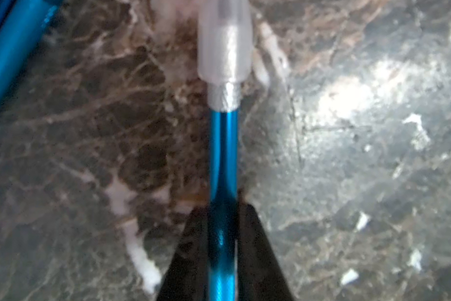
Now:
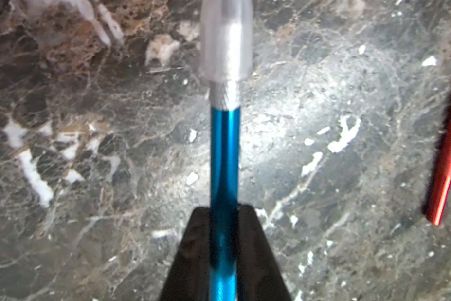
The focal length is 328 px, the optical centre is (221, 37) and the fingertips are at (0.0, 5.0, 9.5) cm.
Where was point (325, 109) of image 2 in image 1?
out of view
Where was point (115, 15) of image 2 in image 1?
[283, 41]
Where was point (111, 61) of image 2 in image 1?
[266, 109]
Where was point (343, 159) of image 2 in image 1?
out of view
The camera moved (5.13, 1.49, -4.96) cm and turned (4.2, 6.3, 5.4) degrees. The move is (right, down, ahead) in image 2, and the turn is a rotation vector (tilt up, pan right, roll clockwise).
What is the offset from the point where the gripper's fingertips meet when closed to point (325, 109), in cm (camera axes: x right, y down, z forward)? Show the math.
In image 1: out of view, so can't triangulate
Depth by eye ≈ 16.4 cm
Right of the camera ≈ 5.2 cm
Down from the camera ≈ 3.4 cm
Offset = (right, down, depth) − fingertips = (5.2, 3.4, 16.4) − (0.0, 5.0, 9.5) = (5.2, -1.6, 6.9) cm
Between the fingers? no
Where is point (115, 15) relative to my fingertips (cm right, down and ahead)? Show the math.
In image 1: (283, 41)
Lens distortion: small
With the camera's turn undone = (283, 41) rotated by (-4.2, -6.3, -5.4) degrees = (248, 61)
Shift in x = 248 − 115 = 133 px
Pixels from centre = 248 − 221 = 27 px
Depth = (focal length × move right − pixels from centre × move ahead) ÷ shift = (328 × 5.13 − 27 × (-4.96)) ÷ 133 = (1682.64 − (-133.92)) ÷ 133 = 1816.56 ÷ 133 = 13.7 cm
Right of the camera = (x − centre x) × depth ÷ focal length = (115 − 221) × 13.7 ÷ 328 = -4.4 cm
Down from the camera = (y − centre y) × depth ÷ focal length = (15 − 37) × 13.7 ÷ 328 = -0.9 cm
Offset = (right, down, depth) − fingertips = (-4.4, -0.9, 13.7) − (0.0, 5.0, 9.5) = (-4.4, -5.9, 4.2) cm
Between the fingers? no
